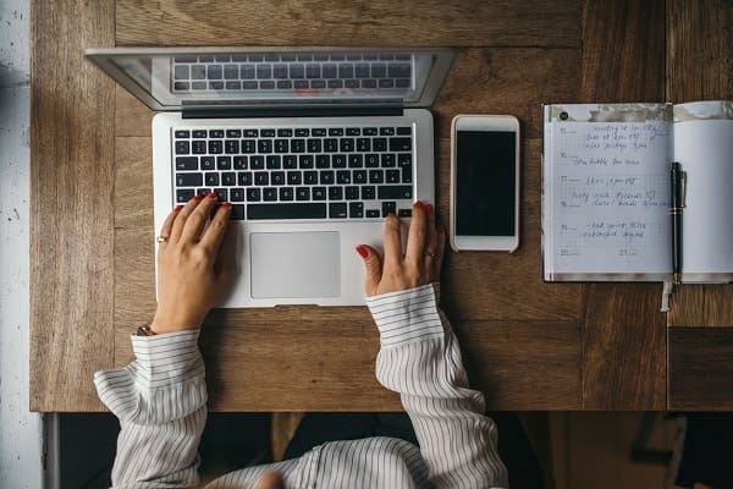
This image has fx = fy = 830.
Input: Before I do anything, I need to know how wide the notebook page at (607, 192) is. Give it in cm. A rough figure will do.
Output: 14 cm
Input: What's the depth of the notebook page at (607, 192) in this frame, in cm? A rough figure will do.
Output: 92 cm
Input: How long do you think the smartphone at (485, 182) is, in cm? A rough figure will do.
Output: 15 cm
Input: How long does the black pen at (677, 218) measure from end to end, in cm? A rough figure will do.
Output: 13 cm
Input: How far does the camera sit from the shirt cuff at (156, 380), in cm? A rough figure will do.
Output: 89 cm
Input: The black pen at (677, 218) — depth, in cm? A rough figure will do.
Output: 91 cm
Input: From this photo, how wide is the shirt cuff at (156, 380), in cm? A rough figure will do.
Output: 10 cm
